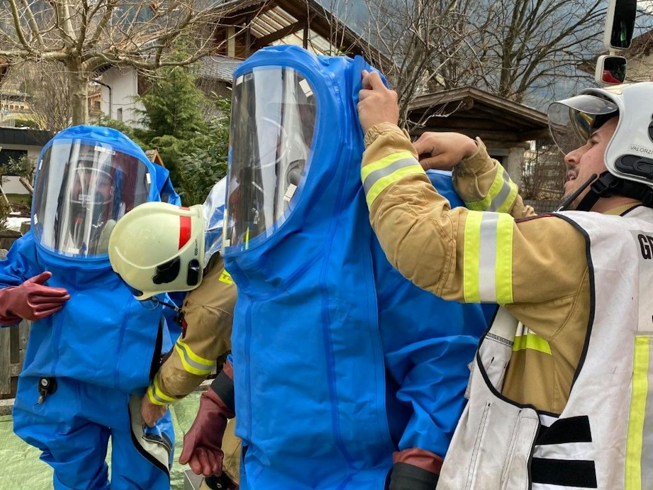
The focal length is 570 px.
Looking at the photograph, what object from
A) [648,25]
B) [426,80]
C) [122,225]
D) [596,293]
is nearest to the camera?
[596,293]

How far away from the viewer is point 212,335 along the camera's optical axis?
2.18m

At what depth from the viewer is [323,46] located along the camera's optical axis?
58.6 feet

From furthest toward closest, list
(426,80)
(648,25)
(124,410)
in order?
1. (648,25)
2. (426,80)
3. (124,410)

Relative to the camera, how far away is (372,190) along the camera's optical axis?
4.37 feet

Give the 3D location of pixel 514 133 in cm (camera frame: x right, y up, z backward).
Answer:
(310, 183, -929)

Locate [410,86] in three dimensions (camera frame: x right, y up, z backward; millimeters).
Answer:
(661, 1245, -4421)

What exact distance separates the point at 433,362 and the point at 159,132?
34.4 ft

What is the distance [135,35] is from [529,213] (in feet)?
16.2

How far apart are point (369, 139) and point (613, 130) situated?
2.23 ft

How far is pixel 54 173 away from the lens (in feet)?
8.63

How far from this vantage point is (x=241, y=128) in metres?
1.67

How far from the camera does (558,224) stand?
49.5 inches

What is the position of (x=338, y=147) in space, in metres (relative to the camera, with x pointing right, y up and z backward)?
(0.03, 0.25, -1.45)

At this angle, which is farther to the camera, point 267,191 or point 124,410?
point 124,410

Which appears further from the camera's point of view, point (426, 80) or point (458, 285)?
point (426, 80)

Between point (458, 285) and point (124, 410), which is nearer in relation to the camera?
point (458, 285)

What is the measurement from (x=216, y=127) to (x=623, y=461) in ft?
21.7

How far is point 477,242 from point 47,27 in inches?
239

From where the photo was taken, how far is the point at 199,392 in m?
5.13

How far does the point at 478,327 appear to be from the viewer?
1571 mm

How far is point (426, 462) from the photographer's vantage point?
1351 mm

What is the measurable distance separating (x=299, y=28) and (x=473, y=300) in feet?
48.6
